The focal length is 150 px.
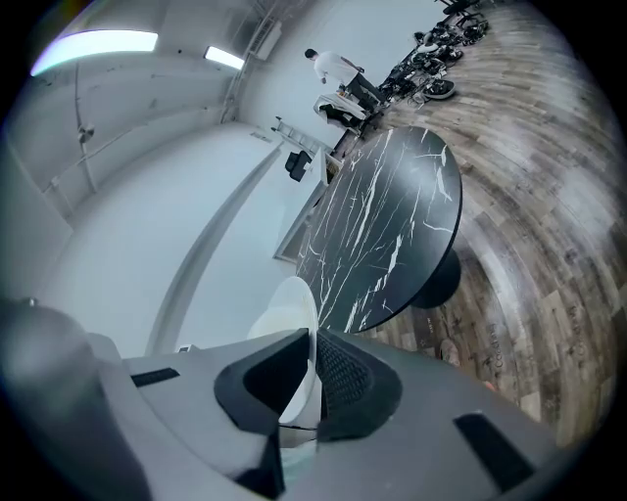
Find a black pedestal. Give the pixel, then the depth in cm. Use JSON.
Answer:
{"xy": [446, 278], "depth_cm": 66.5}

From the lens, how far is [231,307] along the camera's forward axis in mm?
1092

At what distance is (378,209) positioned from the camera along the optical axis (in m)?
0.370

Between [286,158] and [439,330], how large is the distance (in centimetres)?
401.6

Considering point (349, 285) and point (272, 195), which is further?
point (272, 195)

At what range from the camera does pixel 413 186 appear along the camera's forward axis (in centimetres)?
28.1

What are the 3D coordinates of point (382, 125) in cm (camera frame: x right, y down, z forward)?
(111.9, -211.4, 186.3)

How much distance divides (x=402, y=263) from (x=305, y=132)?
15.571 feet

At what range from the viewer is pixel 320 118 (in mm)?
3158

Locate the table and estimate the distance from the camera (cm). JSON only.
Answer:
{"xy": [383, 230], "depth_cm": 33.0}

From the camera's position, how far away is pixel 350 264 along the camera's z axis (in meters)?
0.401

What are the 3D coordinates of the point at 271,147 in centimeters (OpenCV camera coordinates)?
(-102.4, -254.9, 302.5)

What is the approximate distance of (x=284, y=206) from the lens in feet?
7.142

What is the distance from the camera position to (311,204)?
1.066 meters

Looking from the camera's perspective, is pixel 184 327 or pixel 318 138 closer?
pixel 184 327

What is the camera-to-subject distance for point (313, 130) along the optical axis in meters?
3.432

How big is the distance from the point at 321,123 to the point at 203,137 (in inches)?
116.46

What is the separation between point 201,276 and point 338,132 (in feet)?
14.989

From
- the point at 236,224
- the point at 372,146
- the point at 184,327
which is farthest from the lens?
the point at 236,224
